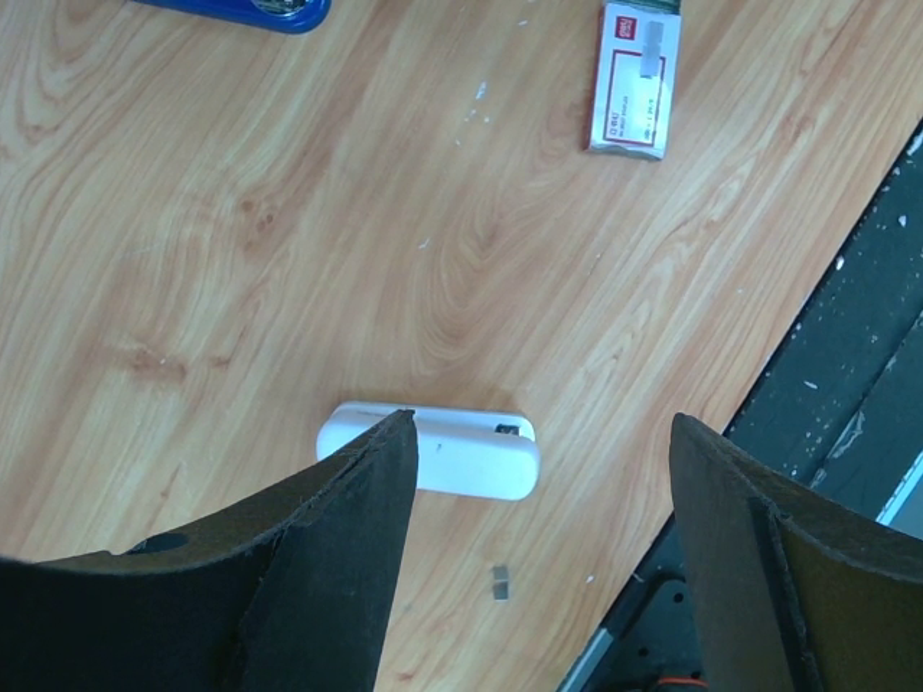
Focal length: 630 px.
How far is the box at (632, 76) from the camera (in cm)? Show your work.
True size ≈ 3.8 cm
Opposite edges: (598, 73), (674, 81)
Apparent size = √((674 − 598)² + (81 − 73)²) = 76 px
Distance from the camera = focal length × true size / apparent size = 630 × 3.8 / 76 = 31.5 cm
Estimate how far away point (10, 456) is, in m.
0.30
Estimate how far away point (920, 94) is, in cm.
34.1
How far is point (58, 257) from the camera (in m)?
0.29
